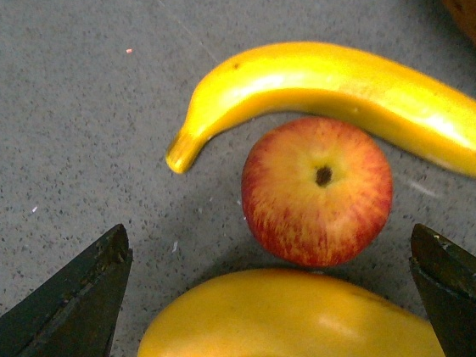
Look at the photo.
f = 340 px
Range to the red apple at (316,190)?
Approximately 13.7 centimetres.
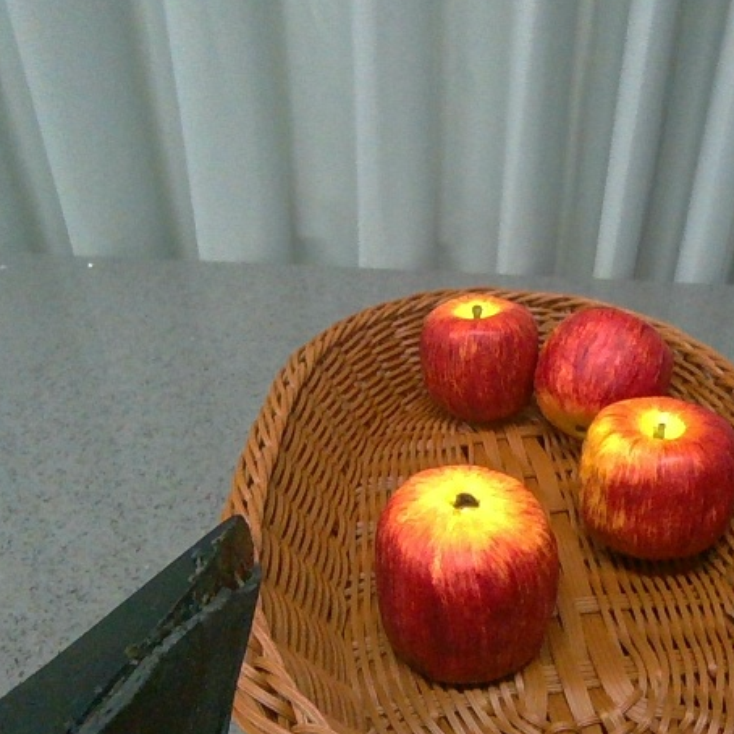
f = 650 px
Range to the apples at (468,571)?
Approximately 20.9 centimetres.
